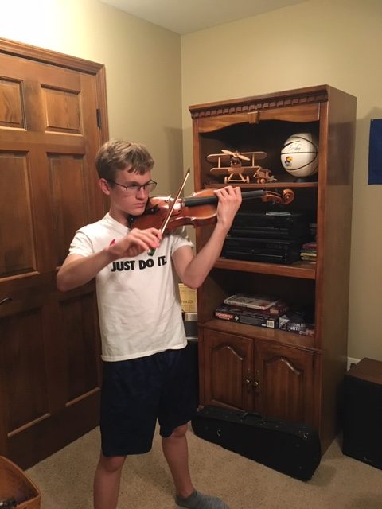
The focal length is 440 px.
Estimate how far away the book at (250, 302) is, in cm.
252.3
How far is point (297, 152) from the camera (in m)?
2.10
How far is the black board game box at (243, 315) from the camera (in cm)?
246.5
